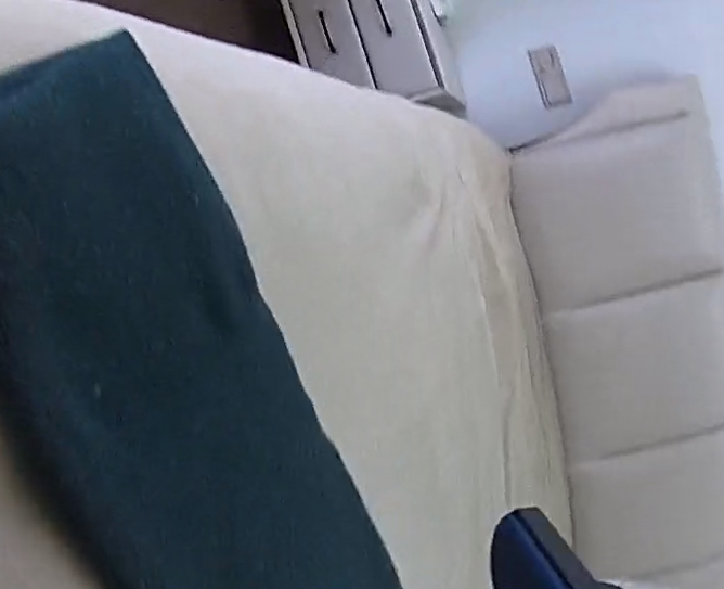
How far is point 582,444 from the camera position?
5.318 ft

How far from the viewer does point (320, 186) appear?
0.291 m

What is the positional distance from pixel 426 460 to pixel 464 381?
169mm

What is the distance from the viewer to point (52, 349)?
115 millimetres

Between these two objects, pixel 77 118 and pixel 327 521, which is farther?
pixel 327 521

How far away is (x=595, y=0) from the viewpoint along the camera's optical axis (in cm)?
159.3

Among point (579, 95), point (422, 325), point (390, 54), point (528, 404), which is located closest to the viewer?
point (422, 325)

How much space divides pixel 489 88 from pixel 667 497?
1184 millimetres

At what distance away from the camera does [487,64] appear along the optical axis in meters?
1.703

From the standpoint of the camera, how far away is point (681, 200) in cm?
152.9

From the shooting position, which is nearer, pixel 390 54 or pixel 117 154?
pixel 117 154

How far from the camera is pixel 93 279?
128 mm

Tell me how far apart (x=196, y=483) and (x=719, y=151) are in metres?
1.806

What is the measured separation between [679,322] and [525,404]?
743 mm

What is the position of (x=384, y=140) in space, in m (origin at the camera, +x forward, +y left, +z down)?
(0.426, -0.016, -0.100)

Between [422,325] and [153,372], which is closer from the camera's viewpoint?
[153,372]

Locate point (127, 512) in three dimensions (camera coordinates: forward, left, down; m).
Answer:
(0.126, 0.048, 0.045)

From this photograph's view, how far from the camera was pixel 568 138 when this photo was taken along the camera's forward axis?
1.587 metres

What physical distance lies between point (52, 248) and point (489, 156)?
118.2cm

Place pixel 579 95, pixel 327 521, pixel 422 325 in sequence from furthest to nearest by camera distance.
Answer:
pixel 579 95, pixel 422 325, pixel 327 521

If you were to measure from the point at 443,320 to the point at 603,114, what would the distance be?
130.4 centimetres

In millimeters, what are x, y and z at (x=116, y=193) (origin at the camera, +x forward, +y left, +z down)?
(138, 54, -23)

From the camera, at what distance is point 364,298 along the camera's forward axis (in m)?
0.315
